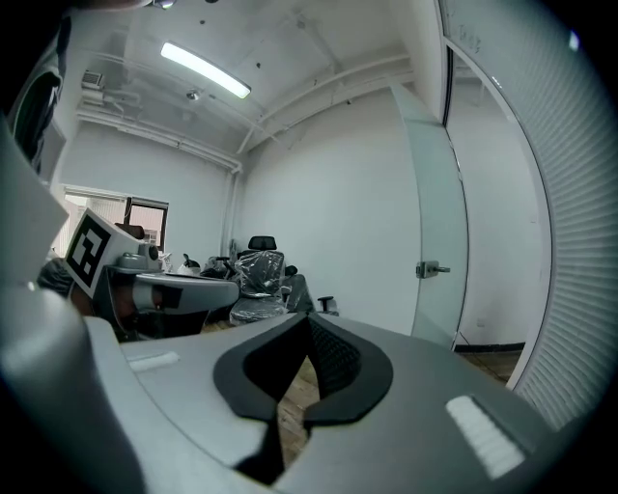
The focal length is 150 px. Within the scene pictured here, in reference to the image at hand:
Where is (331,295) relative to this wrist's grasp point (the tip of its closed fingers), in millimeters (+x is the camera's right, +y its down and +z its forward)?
(280, 589, 1608)

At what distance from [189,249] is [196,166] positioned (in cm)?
158.0

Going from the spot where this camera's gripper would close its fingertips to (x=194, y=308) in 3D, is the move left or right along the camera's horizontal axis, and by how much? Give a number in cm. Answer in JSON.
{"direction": "left", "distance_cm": 10.0}

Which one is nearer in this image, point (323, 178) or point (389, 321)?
point (389, 321)

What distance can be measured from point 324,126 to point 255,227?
6.948ft

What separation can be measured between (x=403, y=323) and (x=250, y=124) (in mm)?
3953

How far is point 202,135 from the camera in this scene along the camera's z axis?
78.26 inches

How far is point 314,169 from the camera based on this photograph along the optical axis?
6.606 ft

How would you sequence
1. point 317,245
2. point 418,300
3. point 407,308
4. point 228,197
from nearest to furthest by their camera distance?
point 418,300
point 407,308
point 317,245
point 228,197

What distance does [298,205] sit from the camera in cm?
210.8

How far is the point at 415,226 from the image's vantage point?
1.269 meters

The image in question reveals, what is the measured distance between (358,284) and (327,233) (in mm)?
721

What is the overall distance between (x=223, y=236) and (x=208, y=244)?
0.340 meters

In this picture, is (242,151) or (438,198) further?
(242,151)

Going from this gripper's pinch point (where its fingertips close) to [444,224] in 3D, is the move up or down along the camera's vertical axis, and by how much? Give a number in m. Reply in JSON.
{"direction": "up", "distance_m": 0.159}

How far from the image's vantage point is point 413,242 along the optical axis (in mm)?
1272

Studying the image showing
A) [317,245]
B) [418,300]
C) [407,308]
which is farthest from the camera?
[317,245]

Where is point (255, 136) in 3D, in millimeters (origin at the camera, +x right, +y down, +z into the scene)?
(-1103, -2188, 2496)

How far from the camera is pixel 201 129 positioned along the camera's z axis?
6.368ft

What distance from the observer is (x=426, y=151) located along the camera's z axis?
23.36 inches

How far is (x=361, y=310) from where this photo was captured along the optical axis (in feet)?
4.949

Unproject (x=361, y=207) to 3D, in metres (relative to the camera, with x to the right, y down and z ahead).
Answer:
(0.603, -0.410, 1.607)

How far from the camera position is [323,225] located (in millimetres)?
1864

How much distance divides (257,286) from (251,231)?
1516 millimetres

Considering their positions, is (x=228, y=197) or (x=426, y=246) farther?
(x=228, y=197)

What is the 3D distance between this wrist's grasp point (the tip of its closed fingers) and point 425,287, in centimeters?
64.2

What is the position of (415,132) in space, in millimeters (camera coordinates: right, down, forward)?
(565, -590, 561)
